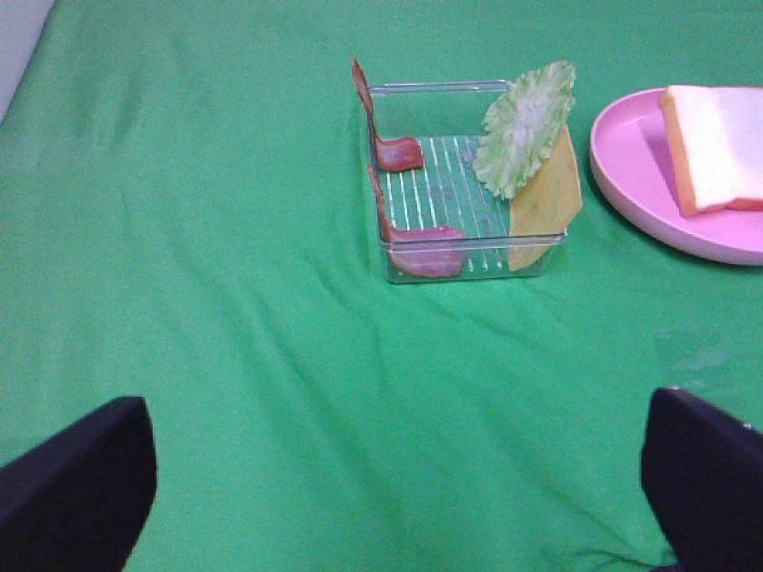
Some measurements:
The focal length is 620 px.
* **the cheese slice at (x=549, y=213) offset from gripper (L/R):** 11.5 cm right
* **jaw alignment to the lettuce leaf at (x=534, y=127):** 11.3 cm right, 0.6 cm up
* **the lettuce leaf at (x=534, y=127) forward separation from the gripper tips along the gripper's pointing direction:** 39.7 cm
